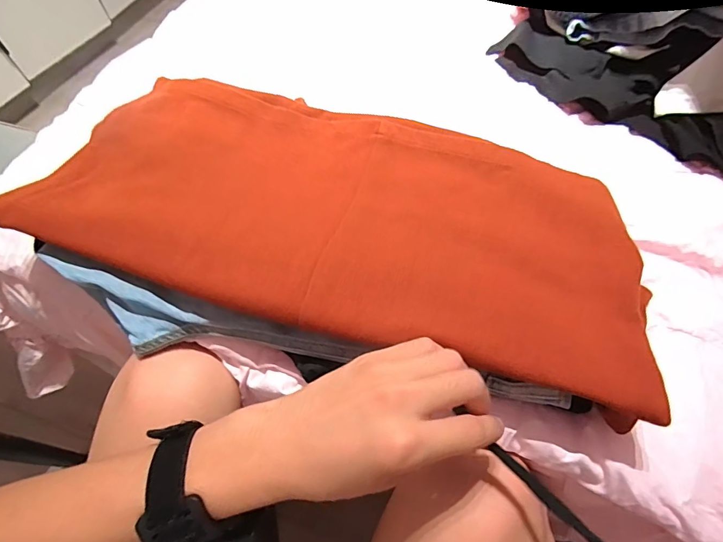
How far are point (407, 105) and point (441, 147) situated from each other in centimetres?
21.0

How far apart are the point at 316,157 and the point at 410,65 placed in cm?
28.4

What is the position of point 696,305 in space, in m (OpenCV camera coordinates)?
(0.300, 0.031, 0.352)

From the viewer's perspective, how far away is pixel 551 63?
20.85 inches

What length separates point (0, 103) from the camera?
1.284 meters

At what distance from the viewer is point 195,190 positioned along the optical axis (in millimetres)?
380

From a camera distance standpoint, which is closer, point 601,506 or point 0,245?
point 601,506

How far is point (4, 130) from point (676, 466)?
112.7 cm

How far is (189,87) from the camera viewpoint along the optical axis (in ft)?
1.457

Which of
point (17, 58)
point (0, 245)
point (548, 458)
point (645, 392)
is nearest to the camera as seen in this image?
point (645, 392)

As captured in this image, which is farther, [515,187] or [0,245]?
[0,245]

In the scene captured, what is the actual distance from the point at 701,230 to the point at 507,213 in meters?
0.198

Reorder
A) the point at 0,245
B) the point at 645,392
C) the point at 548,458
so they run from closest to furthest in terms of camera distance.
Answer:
the point at 645,392, the point at 548,458, the point at 0,245

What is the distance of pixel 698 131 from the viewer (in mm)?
450

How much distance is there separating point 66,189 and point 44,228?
0.052 meters

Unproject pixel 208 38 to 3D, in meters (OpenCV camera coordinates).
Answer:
(-0.231, -0.355, 0.628)

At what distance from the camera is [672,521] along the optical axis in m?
0.274

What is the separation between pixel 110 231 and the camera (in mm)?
336

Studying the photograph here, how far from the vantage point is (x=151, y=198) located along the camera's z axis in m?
0.369

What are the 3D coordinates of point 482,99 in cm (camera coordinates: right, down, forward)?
(16.3, -22.9, 53.4)

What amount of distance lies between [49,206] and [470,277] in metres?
0.349

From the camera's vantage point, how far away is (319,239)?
1.080ft

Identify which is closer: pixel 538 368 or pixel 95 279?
pixel 538 368
